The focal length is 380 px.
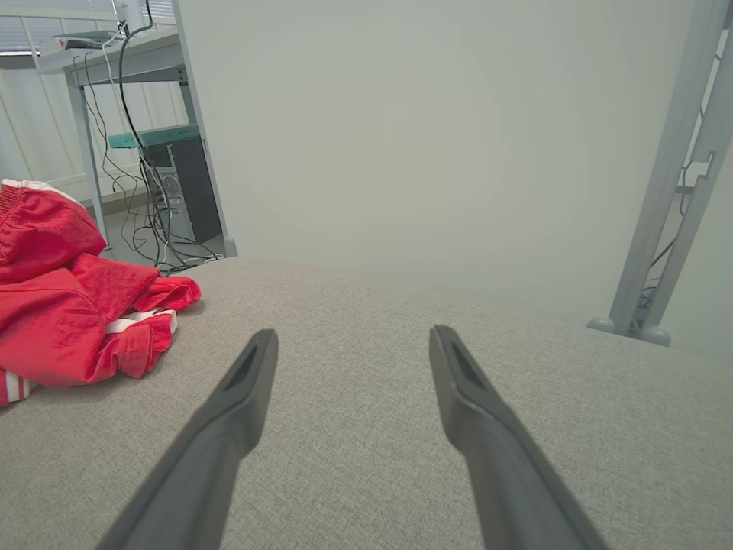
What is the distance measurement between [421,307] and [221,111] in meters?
0.80

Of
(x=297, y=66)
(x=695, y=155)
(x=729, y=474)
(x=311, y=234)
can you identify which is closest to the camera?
(x=729, y=474)

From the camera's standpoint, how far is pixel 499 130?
0.62 meters

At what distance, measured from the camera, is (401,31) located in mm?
647

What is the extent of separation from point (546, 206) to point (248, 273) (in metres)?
0.47

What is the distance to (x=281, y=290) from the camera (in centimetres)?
48.3

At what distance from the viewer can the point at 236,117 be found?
926 millimetres

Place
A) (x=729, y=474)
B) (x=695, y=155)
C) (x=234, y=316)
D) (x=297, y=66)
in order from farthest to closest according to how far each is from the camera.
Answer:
(x=297, y=66)
(x=695, y=155)
(x=234, y=316)
(x=729, y=474)

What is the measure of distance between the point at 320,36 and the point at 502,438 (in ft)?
2.69

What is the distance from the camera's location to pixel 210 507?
61mm

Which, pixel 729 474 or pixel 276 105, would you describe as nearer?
pixel 729 474

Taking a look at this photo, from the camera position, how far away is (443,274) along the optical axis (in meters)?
0.75

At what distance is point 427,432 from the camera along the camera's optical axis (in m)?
0.24

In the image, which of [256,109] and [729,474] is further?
[256,109]

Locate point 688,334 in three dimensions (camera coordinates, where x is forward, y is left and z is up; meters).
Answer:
(0.565, -0.481, -0.089)

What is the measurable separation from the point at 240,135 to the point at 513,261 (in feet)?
2.31

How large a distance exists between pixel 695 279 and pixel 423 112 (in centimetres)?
48.4

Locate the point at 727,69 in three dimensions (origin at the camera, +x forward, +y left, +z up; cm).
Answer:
(46.6, -43.2, 24.6)

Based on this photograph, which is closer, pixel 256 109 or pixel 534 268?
pixel 534 268

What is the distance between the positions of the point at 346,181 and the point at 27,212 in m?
0.56

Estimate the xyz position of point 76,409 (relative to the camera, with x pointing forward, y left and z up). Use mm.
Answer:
(287, 240, -111)

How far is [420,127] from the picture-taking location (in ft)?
2.25

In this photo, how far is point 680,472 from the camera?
8.35 inches
